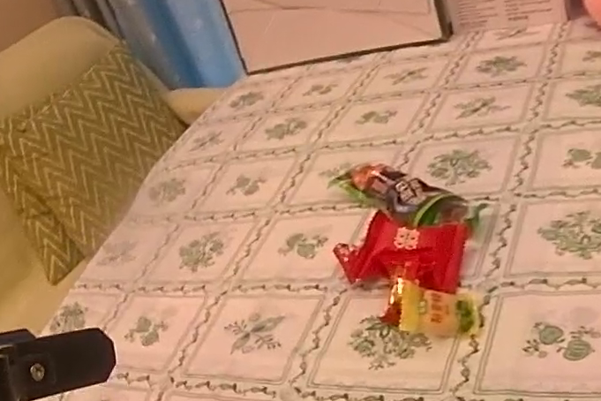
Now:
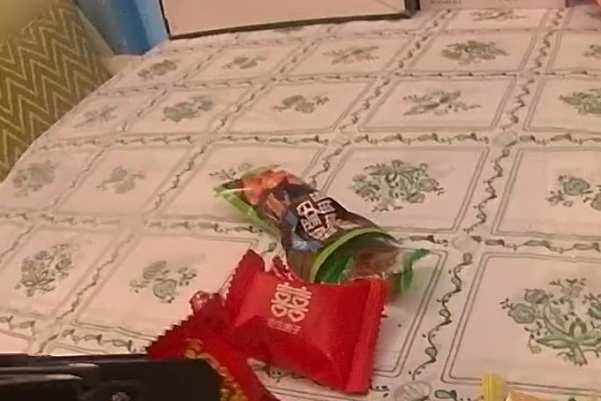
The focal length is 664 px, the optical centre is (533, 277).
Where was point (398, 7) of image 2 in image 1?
[436, 34]
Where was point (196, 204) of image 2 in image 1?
[314, 194]
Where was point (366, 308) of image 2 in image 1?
[454, 242]
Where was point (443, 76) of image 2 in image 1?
[480, 87]
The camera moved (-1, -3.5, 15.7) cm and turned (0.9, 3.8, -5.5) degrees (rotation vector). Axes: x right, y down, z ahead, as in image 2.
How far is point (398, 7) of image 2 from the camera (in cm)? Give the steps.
In image 1: (436, 34)
Lens distortion: too large to triangulate
Depth by eye ≈ 53.3 cm
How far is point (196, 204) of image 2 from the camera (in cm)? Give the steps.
In image 1: (314, 194)
Lens distortion: too large to triangulate
Depth by eye ≈ 34.1 cm
